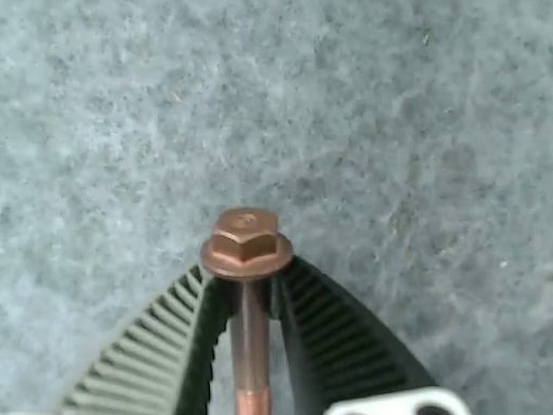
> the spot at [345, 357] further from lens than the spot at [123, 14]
no
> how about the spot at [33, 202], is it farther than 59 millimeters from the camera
yes
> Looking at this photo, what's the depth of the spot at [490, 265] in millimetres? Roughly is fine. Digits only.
150
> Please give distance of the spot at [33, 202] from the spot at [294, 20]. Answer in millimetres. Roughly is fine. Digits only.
92
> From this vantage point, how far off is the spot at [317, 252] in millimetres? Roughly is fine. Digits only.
147
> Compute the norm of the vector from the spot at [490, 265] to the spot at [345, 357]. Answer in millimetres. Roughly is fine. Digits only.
80
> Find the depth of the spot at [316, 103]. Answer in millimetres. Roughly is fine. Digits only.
142
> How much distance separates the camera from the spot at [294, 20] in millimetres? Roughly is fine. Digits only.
140
